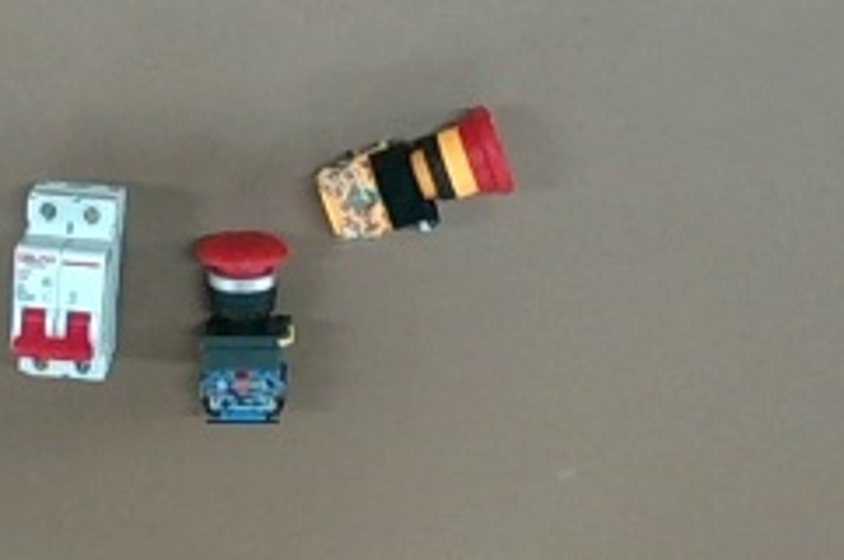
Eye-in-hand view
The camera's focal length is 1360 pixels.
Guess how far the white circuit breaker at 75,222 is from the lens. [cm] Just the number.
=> 54.4
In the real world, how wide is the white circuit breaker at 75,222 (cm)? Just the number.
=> 3.9
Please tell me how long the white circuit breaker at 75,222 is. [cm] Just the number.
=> 7.7
